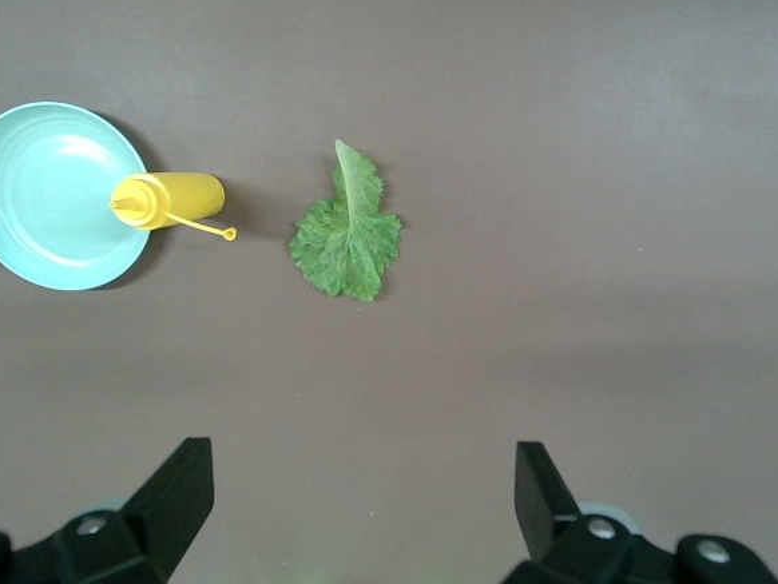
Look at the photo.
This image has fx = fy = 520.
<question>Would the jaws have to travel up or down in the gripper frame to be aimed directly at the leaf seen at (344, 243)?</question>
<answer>up</answer>
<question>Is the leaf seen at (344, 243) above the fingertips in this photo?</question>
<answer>yes</answer>
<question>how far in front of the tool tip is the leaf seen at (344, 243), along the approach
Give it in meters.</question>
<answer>0.406</answer>
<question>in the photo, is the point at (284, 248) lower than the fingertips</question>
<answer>no</answer>
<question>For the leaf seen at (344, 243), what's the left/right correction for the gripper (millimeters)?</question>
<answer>49 left</answer>
